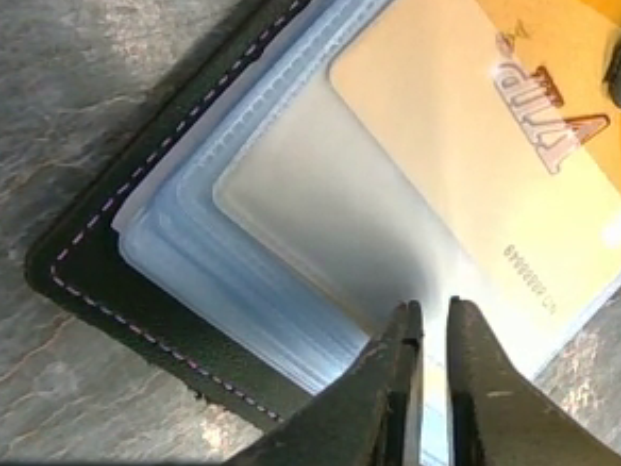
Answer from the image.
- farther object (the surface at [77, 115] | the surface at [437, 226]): surface at [437, 226]
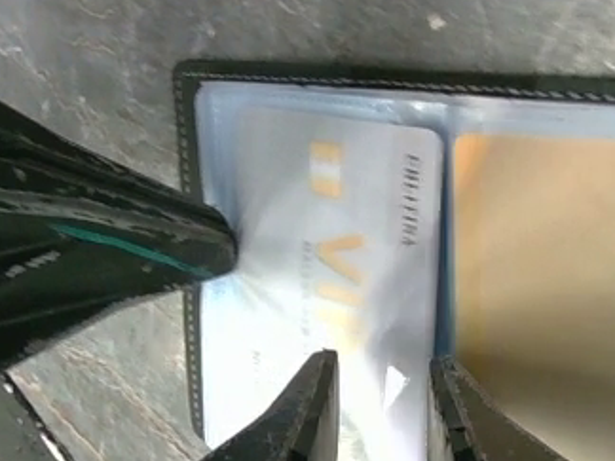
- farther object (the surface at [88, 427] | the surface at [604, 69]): surface at [88, 427]
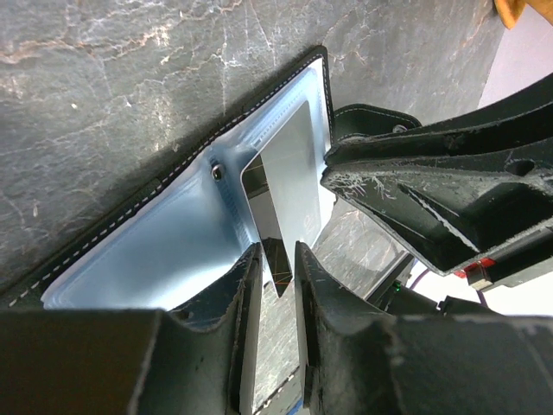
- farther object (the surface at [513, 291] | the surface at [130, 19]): surface at [513, 291]
